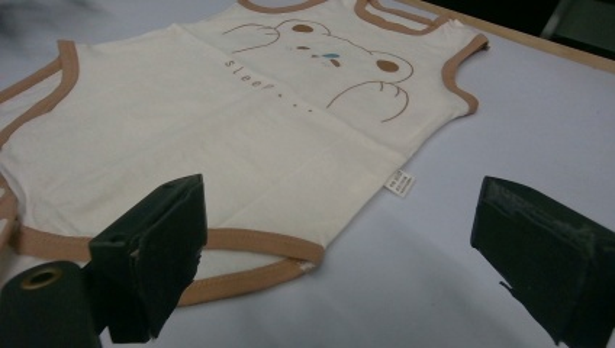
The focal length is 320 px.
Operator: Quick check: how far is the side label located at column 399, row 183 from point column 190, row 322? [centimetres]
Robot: 13.3 centimetres
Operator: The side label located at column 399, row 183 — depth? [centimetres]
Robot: 19.0 centimetres
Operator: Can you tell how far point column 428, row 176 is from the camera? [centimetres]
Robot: 19.6 centimetres
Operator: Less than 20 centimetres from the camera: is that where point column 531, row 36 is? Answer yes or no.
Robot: no
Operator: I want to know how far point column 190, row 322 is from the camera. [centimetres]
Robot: 13.1 centimetres
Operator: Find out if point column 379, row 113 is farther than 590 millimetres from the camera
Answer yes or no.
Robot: no
